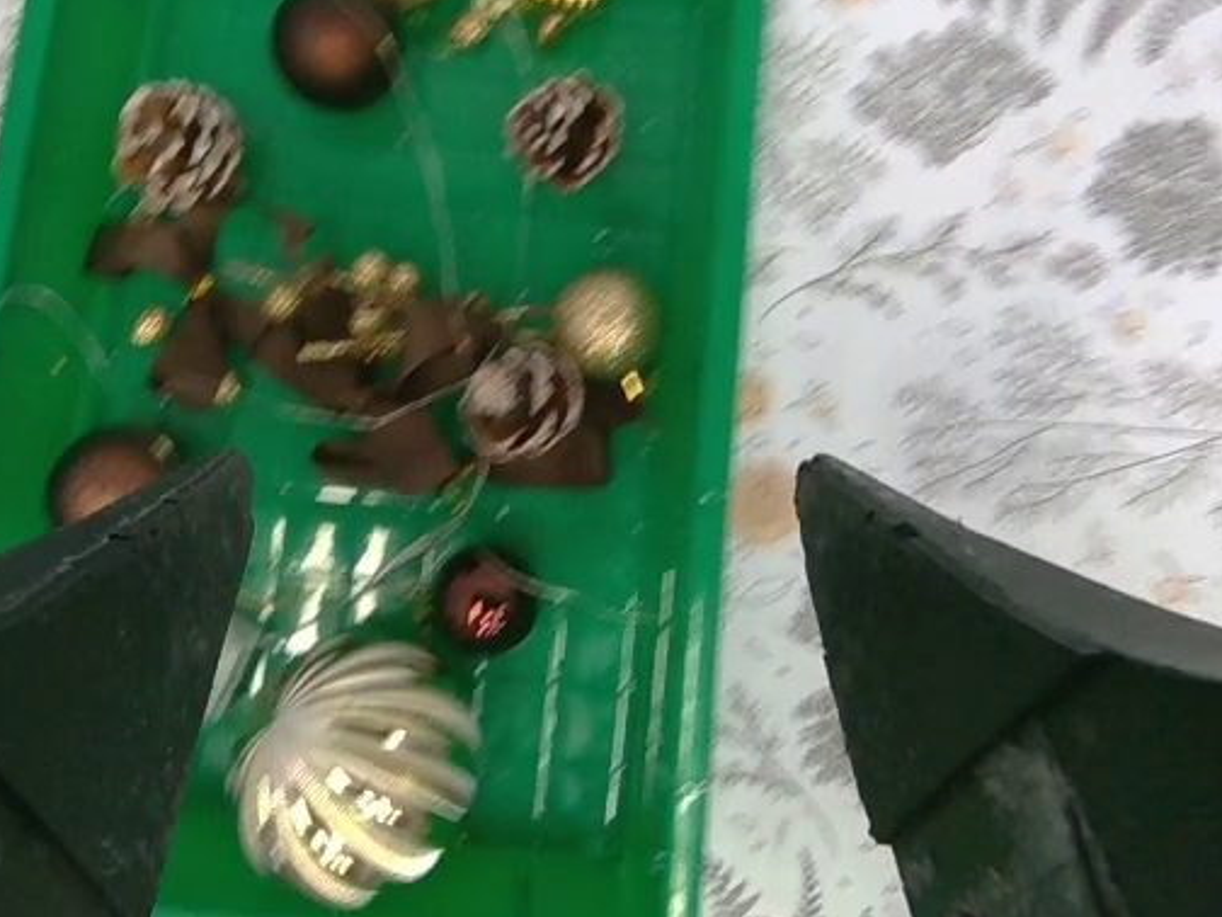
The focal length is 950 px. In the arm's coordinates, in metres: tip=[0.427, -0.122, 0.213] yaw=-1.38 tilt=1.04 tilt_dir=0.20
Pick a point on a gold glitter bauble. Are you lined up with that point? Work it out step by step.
Gold glitter bauble: pixel (607, 314)
Where the gripper would land if lowered straight down: (532, 494)
Offset right in the image ≈ 0.024 m
Offset up in the image ≈ 0.060 m
Image right, in the arm's axes = (cos(yaw), sin(yaw)) = (cos(-1.38), sin(-1.38)) = (0.190, -0.982)
Image up, in the arm's axes = (-sin(yaw), cos(yaw)) = (0.982, 0.190)
Move = offset right × image right + offset up × image up = 0.024 × (0.190, -0.982) + 0.060 × (0.982, 0.190) = (0.063, -0.012) m
Goal = tip + move = (0.427, -0.122) + (0.063, -0.012) = (0.490, -0.134) m
Distance to move = √(0.063² + (-0.012)²) = 0.064 m
Lined up (within 0.02 m)? 0.064 ≥ 0.02, so no
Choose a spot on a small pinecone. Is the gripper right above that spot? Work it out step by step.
Small pinecone: pixel (568, 122)
Where the gripper would land if lowered straight down: (532, 494)
Offset right in the image ≈ 0.011 m
Offset up in the image ≈ 0.125 m
Image right, in the arm's axes = (cos(yaw), sin(yaw)) = (cos(-1.38), sin(-1.38)) = (0.190, -0.982)
Image up, in the arm's axes = (-sin(yaw), cos(yaw)) = (0.982, 0.190)
Move = offset right × image right + offset up × image up = 0.011 × (0.190, -0.982) + 0.125 × (0.982, 0.190) = (0.125, 0.013) m
Goal = tip + move = (0.427, -0.122) + (0.125, 0.013) = (0.552, -0.109) m
Distance to move = √(0.125² + 0.013²) = 0.126 m
Lined up (within 0.02 m)? 0.126 ≥ 0.02, so no
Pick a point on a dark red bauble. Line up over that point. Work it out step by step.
Dark red bauble: pixel (330, 35)
Where the gripper would land if lowered straight down: (532, 494)
Offset right in the image ≈ -0.071 m
Offset up in the image ≈ 0.155 m
Image right, in the arm's axes = (cos(yaw), sin(yaw)) = (cos(-1.38), sin(-1.38)) = (0.190, -0.982)
Image up, in the arm's axes = (-sin(yaw), cos(yaw)) = (0.982, 0.190)
Move = offset right × image right + offset up × image up = -0.071 × (0.190, -0.982) + 0.155 × (0.982, 0.190) = (0.139, 0.099) m
Goal = tip + move = (0.427, -0.122) + (0.139, 0.099) = (0.566, -0.023) m
Distance to move = √(0.139² + 0.099²) = 0.171 m
Lined up to begin with (within 0.02 m)? 0.171 ≥ 0.02, so no
